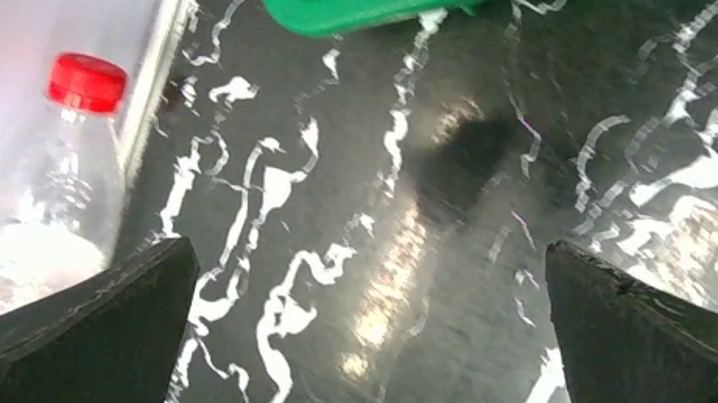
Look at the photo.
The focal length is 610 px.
Question: Where would the red cap at 86,81 land, bottom or top, once the image is given a quarter-turn clockwise?
a: bottom b: top
Answer: b

Question: Does the left side of the frame lie nearer to the red cap at 86,81 than the right side does?
a: no b: yes
Answer: b

